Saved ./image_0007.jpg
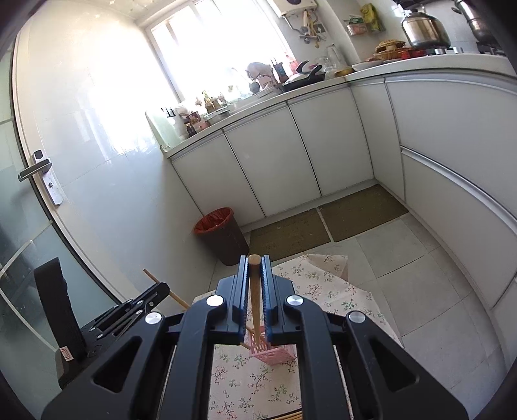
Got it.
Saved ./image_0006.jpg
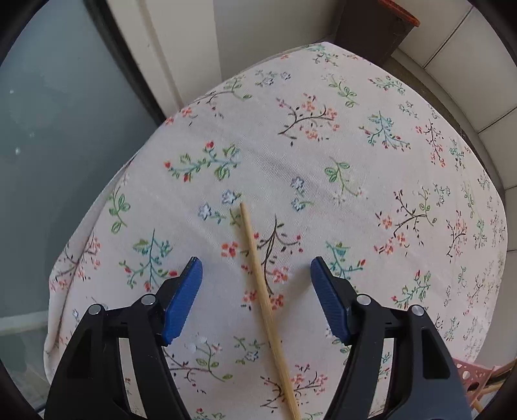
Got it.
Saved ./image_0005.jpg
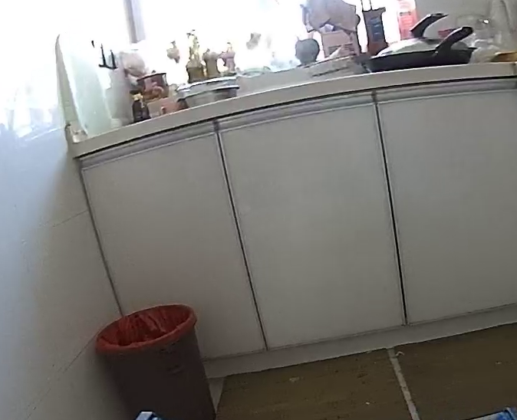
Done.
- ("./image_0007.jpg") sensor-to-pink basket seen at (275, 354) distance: 342 mm
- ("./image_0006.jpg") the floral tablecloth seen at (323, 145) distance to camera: 147 mm
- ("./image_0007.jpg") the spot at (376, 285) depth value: 675 mm
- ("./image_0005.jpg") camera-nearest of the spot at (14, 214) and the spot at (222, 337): the spot at (14, 214)
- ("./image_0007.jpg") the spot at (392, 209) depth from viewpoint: 959 mm
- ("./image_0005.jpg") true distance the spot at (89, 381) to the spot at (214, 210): 539 mm
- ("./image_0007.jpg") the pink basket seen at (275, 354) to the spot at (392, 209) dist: 1030 mm
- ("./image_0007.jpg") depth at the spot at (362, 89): 764 mm
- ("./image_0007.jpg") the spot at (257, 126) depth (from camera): 1054 mm
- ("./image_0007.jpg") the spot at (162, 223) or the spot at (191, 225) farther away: the spot at (191, 225)
